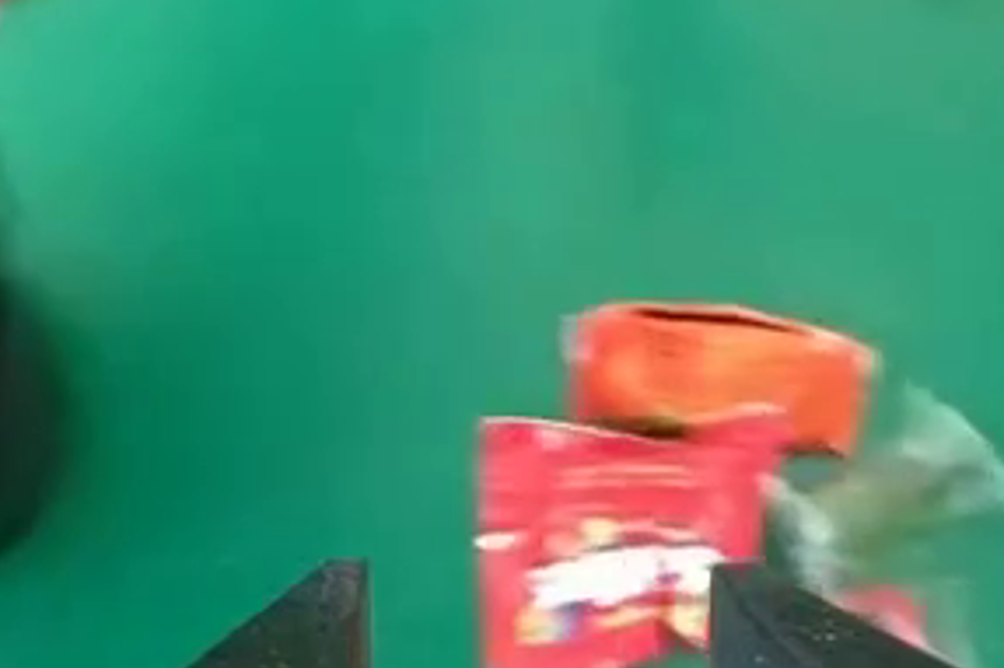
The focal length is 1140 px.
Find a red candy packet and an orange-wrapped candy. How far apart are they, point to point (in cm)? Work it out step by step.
Red candy packet: at (620, 512), depth ≈ 29.2 cm
Orange-wrapped candy: at (676, 365), depth ≈ 29.9 cm
Difference across the image ≈ 4.1 cm
Depth difference = 29.9 - 29.2 = 0.7 cm
Total distance = sqrt(difference across the image^2 + depth difference^2) = sqrt(4.1^2 + 0.7^2) = 4.2 cm
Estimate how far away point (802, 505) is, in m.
0.299
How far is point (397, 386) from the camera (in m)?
0.325
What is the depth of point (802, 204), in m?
0.325
